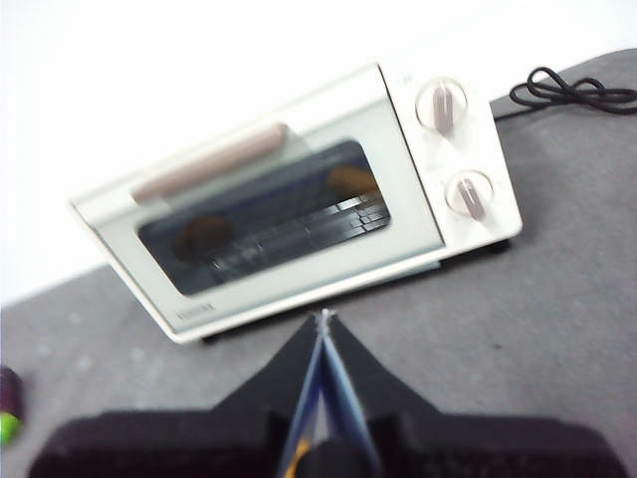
How distant is point (267,220) from point (229,335) (centimeters)? Format: JSON
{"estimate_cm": 16.0}
Tell me how far into the scene point (610,435) sits, measured from the camera. Measure in centimeters. Format: JSON
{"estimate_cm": 24.2}
How much distance lies between point (610,435) and point (214,276), point to point (centimeters)? Format: JSON
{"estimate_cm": 33.0}
How far off is point (540,77) from whoever took this picture (centimeters)? Format: JSON
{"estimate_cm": 61.3}
What distance is point (214,276) from the camera at (centimeters)? Format: JSON
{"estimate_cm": 43.1}
